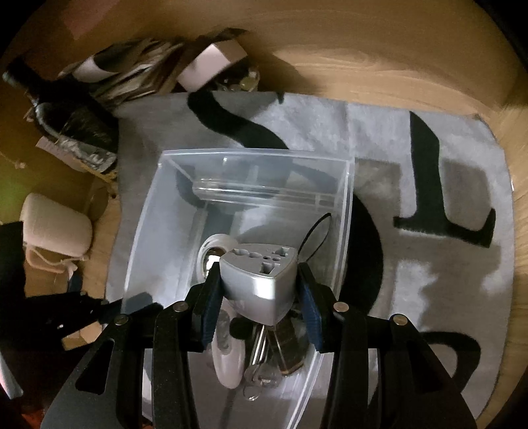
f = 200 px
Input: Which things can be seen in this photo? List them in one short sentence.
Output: There are black gripper fingers, a small white block-like item, a pale plastic bin of small items, a grey mat with black markings, and assorted objects on a wooden surface.
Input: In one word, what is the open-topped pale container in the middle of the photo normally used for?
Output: Storage
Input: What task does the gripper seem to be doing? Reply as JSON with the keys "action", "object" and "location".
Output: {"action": "picking or placing", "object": "small white block-like item", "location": "plastic bin"}
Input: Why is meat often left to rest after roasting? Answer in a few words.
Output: To help it keep its juices
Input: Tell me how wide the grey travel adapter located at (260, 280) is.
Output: roughly 0.038 m
